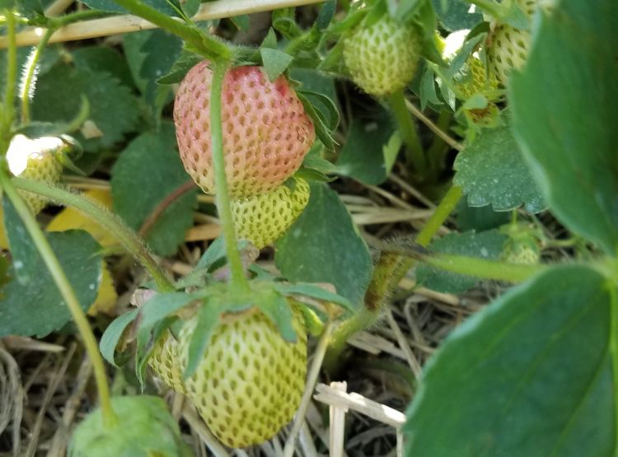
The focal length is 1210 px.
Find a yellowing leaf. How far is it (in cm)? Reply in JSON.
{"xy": [83, 221], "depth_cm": 33.7}
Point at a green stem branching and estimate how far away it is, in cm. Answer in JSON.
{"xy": [388, 280], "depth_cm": 27.0}
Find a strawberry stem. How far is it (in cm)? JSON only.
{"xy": [222, 182], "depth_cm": 22.4}
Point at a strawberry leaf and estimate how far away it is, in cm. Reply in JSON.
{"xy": [152, 188], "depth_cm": 33.6}
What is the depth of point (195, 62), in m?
0.260
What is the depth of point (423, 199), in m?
0.350
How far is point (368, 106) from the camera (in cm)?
36.0
